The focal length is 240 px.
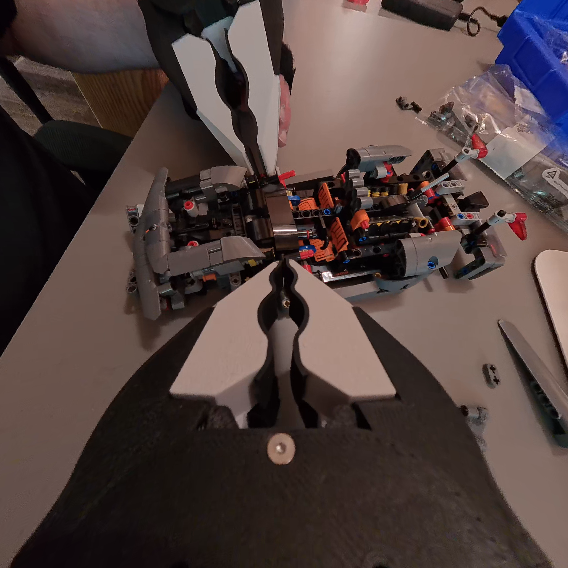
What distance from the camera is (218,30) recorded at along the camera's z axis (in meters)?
0.17

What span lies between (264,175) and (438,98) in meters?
0.31

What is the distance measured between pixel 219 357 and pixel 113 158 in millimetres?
478

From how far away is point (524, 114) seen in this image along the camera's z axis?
276 mm

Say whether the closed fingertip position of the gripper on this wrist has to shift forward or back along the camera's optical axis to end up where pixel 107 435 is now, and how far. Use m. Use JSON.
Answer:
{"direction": "back", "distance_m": 0.098}

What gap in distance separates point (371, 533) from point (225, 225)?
6.07 inches

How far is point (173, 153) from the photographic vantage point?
0.23m

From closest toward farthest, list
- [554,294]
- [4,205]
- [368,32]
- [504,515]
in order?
[504,515], [4,205], [554,294], [368,32]

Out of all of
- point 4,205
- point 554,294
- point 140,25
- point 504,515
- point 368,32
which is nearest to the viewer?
point 504,515

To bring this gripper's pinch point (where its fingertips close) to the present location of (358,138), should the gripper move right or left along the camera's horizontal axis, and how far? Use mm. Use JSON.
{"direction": "right", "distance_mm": 83}

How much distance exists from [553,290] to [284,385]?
247 mm

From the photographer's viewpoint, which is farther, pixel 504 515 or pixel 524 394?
pixel 524 394

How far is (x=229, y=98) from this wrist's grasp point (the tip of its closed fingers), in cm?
16.7

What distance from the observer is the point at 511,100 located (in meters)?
0.29

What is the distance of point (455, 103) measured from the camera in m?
0.28

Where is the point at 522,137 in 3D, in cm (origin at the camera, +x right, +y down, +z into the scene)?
(25.1, -15.4, 25.1)

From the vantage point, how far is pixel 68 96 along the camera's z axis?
1.31 meters

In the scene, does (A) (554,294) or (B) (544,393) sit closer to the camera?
(B) (544,393)

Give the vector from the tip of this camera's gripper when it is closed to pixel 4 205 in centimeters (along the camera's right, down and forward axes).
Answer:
(-18.6, -3.7, 0.5)

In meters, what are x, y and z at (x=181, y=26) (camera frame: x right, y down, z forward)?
(-0.068, -0.170, 0.158)

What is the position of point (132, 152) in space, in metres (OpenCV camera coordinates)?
(-0.141, -0.123, 0.221)

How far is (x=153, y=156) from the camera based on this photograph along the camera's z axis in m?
0.22

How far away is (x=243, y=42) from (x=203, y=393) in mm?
207

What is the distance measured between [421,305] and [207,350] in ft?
0.58

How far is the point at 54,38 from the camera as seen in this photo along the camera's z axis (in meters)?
0.24

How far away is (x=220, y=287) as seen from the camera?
0.17 meters

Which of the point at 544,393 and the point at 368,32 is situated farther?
the point at 368,32
